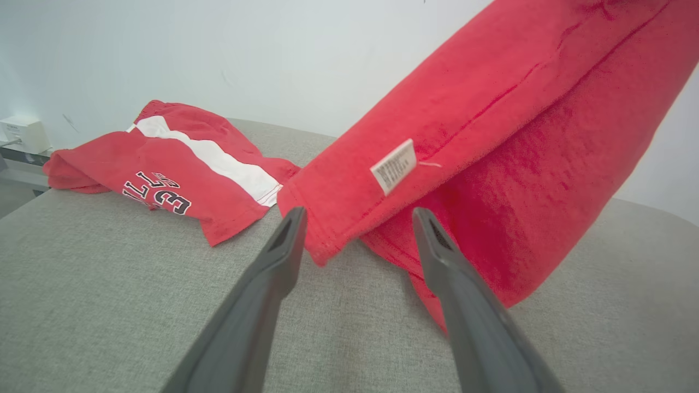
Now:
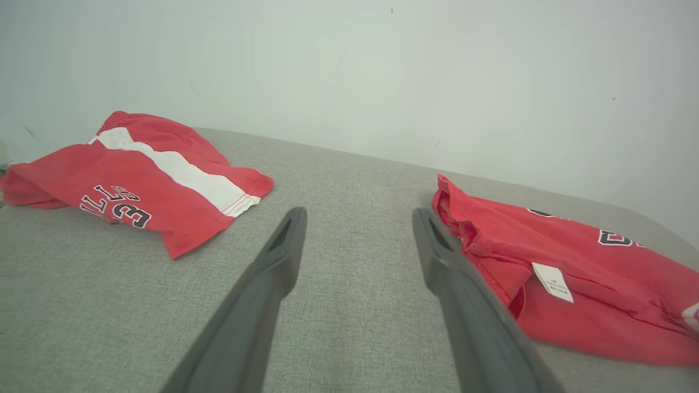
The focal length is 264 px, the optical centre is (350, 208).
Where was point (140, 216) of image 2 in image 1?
[180, 203]
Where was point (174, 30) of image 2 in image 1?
[206, 21]
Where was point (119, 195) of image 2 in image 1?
[160, 182]
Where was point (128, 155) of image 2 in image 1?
[166, 143]
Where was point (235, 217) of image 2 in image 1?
[269, 207]
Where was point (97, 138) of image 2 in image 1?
[135, 126]
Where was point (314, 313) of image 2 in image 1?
[351, 305]
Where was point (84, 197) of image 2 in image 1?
[126, 183]
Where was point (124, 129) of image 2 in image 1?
[161, 117]
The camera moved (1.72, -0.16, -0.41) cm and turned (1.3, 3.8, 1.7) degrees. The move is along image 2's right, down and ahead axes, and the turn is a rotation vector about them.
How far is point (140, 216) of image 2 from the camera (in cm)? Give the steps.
Match in image 1: (180, 203)
Lens distortion: too large to triangulate
Depth by eye ≈ 21.2 cm
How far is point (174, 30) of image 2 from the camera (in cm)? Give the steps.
Match in image 1: (206, 21)
Lens distortion: too large to triangulate
Depth by eye ≈ 52.7 cm
